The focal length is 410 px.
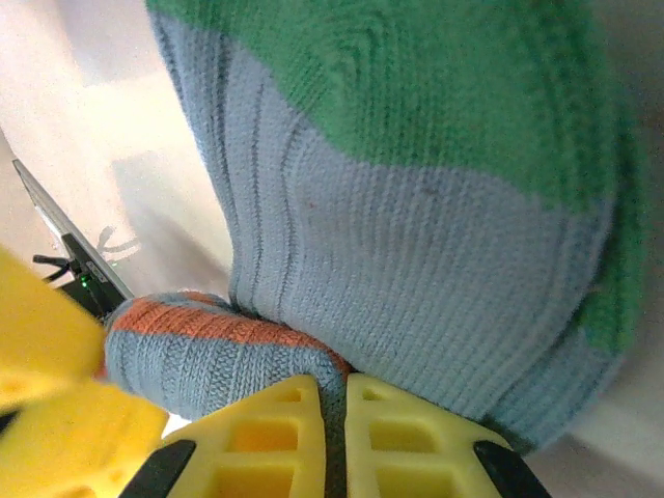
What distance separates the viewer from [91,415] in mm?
126

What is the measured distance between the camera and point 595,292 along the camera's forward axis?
52 millimetres

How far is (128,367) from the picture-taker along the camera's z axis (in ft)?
0.331

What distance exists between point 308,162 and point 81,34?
13.9 centimetres

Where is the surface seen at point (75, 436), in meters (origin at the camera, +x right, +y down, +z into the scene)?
(-0.077, 0.056, 0.122)

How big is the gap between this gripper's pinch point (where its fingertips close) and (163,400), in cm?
4.2

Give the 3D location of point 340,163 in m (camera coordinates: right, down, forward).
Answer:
(0.002, -0.013, 0.063)

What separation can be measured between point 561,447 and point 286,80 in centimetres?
7.7

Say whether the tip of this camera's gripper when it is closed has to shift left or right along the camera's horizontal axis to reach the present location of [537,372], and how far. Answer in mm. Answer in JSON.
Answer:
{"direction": "right", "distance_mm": 30}

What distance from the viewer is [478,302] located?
0.060 meters

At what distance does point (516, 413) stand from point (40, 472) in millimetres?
129

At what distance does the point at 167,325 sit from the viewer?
0.099 meters

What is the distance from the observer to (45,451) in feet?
0.391

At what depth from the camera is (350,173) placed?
2.43 inches

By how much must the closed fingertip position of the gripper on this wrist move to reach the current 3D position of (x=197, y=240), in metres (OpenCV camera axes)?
(-0.053, -0.037, 0.064)

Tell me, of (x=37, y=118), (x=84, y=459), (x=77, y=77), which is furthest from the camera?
(x=37, y=118)

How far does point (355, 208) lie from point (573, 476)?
0.061 m

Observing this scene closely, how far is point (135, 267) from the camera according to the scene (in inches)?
10.62

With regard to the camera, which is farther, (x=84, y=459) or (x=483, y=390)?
(x=84, y=459)

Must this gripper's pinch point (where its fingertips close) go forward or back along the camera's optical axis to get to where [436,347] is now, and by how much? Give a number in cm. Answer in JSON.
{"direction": "back", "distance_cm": 2.6}

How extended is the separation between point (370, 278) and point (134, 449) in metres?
0.100

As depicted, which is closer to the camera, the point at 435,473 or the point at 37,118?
the point at 435,473

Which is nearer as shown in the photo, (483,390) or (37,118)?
(483,390)

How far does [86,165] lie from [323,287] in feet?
0.741

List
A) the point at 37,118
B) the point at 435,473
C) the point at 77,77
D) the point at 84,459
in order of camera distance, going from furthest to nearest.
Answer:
the point at 37,118
the point at 77,77
the point at 84,459
the point at 435,473

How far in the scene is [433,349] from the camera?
2.72 inches

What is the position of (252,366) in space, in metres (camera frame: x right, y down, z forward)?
(-0.017, 0.025, 0.088)
